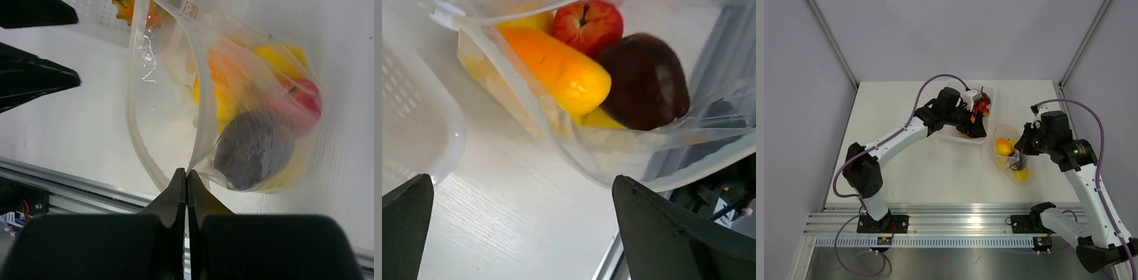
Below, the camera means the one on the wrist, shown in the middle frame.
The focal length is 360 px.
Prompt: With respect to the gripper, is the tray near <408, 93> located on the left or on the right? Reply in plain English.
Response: Easy: left.

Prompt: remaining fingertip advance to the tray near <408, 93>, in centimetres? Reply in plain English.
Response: 11.1 cm or so.

